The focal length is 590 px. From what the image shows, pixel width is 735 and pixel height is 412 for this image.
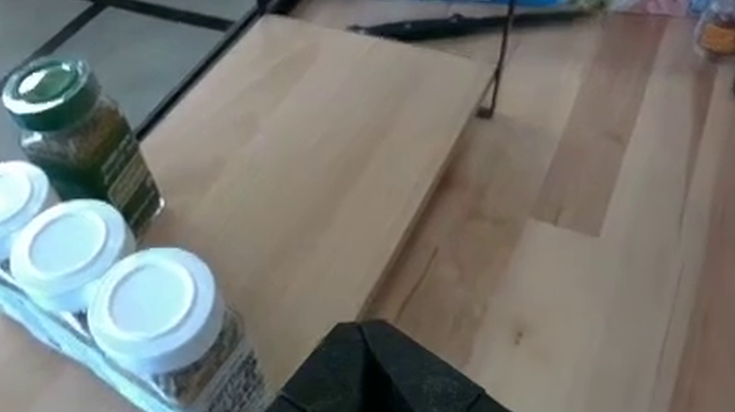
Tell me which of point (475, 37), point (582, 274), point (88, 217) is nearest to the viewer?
point (88, 217)

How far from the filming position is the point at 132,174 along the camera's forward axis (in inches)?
12.53

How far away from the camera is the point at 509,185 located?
423mm

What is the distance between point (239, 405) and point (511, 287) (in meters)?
0.197

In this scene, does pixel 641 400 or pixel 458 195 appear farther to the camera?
pixel 458 195

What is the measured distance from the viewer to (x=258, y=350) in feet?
0.967

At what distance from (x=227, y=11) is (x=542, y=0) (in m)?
1.718

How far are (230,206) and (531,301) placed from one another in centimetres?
19.0

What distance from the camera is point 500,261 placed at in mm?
381

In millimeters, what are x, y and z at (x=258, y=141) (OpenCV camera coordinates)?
(-74, -43, 395)

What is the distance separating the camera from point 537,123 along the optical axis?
462 millimetres

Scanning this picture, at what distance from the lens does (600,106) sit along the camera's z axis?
47.1 cm

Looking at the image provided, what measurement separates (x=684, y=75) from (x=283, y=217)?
1.118 ft

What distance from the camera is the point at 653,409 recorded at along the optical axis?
1.041ft

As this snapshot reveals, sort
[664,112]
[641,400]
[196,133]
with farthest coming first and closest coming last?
1. [664,112]
2. [196,133]
3. [641,400]

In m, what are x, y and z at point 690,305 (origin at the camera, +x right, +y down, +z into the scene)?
(0.184, 0.058, 0.357)

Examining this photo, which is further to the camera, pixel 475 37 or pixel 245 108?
pixel 475 37

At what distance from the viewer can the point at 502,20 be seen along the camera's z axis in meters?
0.545

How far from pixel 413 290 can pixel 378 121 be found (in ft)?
0.382

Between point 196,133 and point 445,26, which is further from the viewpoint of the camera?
point 445,26

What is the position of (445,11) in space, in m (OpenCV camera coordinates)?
(0.070, -0.177, 0.565)

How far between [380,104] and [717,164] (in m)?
0.231

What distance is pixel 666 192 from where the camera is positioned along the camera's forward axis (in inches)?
16.31
